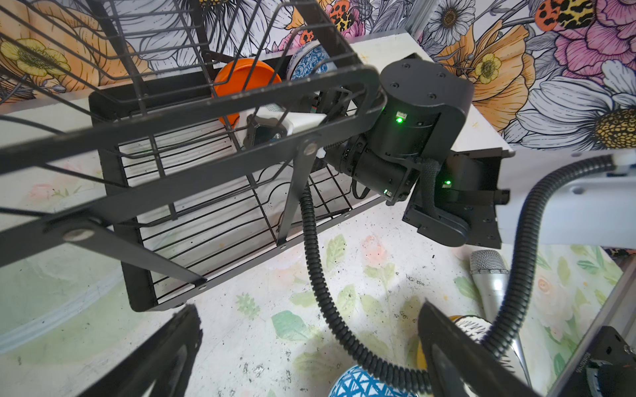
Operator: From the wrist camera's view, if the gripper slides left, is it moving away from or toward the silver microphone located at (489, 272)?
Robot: away from
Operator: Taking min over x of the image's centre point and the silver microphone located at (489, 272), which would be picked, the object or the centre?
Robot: the centre
